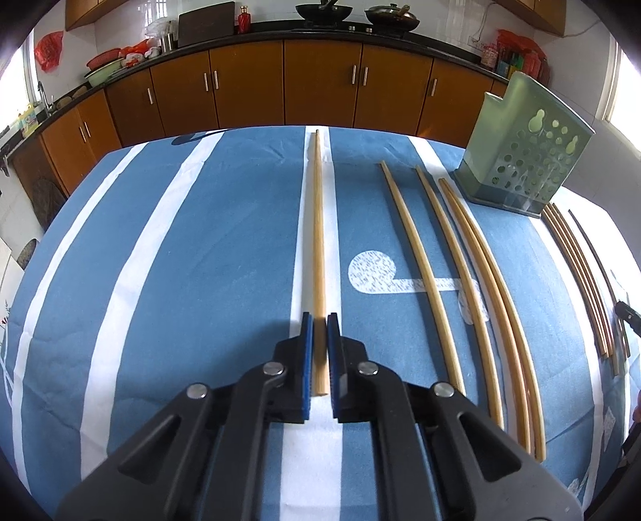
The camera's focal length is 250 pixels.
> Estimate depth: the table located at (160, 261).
Roughly 148 millimetres.
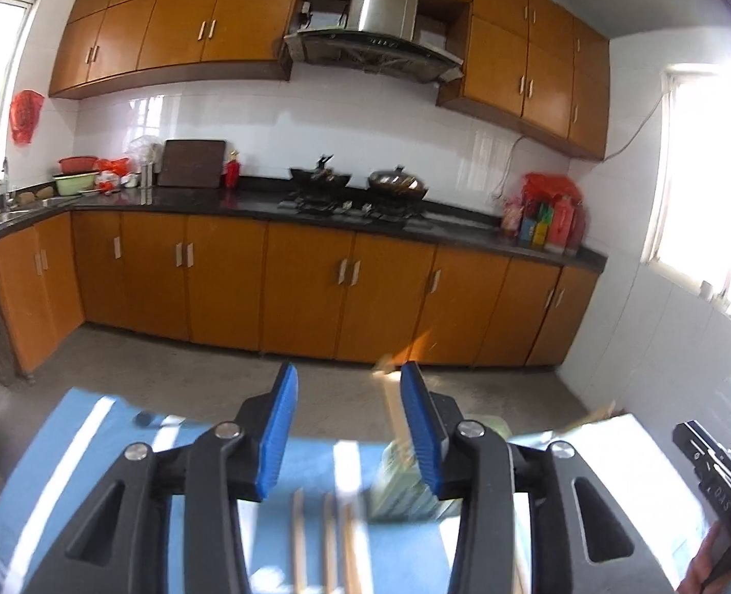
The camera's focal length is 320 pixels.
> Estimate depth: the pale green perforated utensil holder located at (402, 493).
Roughly 277 millimetres.
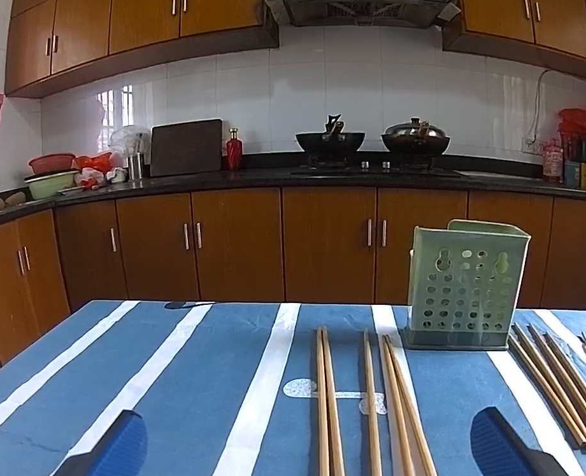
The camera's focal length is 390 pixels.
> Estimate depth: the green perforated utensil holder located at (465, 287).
Roughly 399 millimetres.
